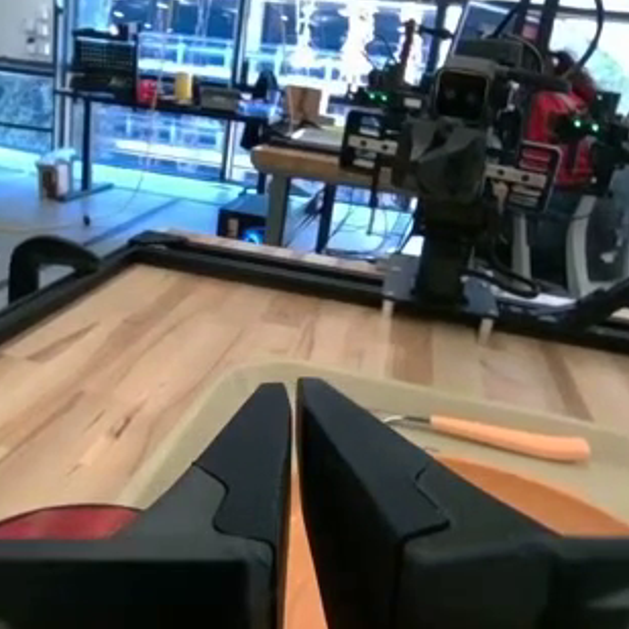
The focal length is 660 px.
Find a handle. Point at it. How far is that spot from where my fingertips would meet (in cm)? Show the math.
Where the fingertips would meet: pixel (289, 408), depth ≈ 11.0 cm
Handle: pixel (554, 448), depth ≈ 47.2 cm
Forward = object depth - fingertip depth = 47.2 - 11.0 = 36.2 cm
Right of the fingertips ≈ 22.5 cm
Down from the fingertips ≈ 9.3 cm
Total distance = sqrt(forward^2 + right^2 + down^2) = sqrt(36.2^2 + 22.5^2 + 9.3^2) = 43.6 cm
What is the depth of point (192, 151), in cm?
494.3
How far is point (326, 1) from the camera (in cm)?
421.9
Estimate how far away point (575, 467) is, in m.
0.472
